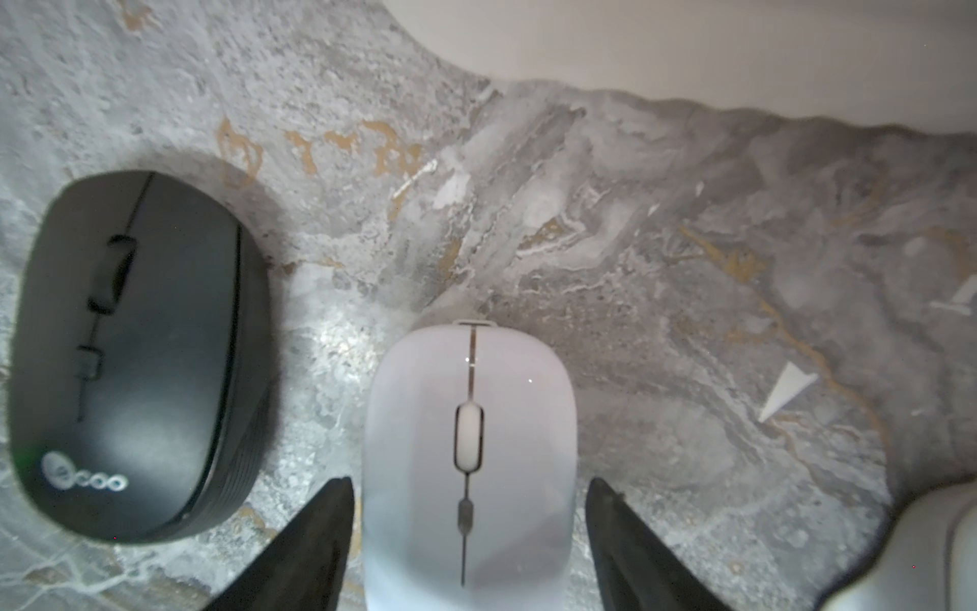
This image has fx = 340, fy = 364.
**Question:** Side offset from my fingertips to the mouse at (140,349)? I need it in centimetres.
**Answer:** Left by 8 cm.

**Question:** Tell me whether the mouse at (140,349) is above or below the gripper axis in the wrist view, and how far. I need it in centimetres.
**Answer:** Up by 4 cm.

